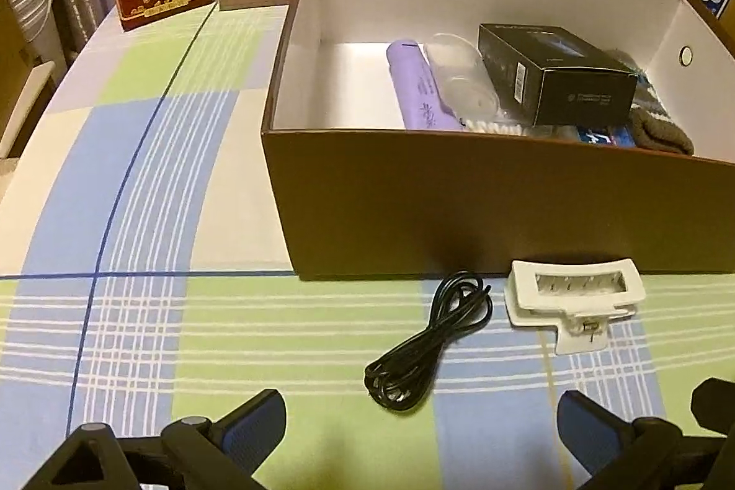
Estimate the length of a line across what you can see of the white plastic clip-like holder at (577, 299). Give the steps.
True size ≈ 5.3 cm
Opposite edges: (574, 265), (575, 353)
Size in the image = √((575 - 574)² + (353 - 265)²) = 88 px
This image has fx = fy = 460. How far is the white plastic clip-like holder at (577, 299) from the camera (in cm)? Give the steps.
Distance = focal length · true size / size in the image = 460 · 5.3 / 88 = 27.7 cm
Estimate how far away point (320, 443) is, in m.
0.229
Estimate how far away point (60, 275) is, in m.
0.248
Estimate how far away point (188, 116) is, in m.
0.322
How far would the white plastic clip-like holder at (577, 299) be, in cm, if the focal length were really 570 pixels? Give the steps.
Distance = focal length · true size / size in the image = 570 · 5.3 / 88 = 34.3 cm
